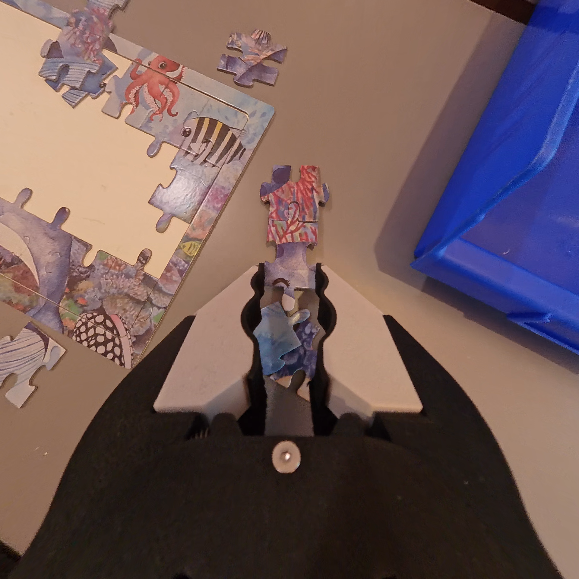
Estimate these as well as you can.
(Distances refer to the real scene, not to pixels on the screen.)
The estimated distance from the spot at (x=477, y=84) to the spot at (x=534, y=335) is 189 mm.
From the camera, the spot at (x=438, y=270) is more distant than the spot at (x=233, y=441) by 79 mm.
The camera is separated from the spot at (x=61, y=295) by 171 mm.
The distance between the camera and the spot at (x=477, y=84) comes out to 184 mm.
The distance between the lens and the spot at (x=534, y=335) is 164 mm.
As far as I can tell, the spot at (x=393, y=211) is 175 mm from the camera.
